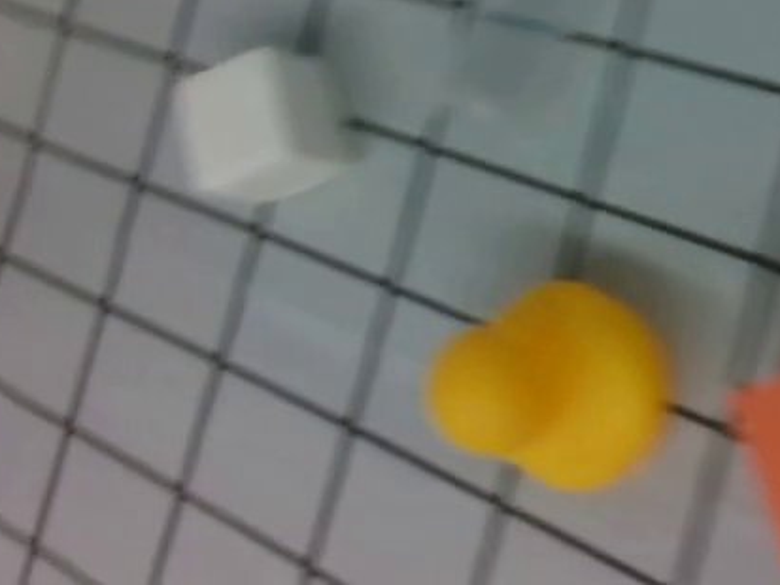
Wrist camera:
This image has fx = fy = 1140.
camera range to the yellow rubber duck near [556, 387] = 26 cm.
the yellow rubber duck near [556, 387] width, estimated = 5 cm.
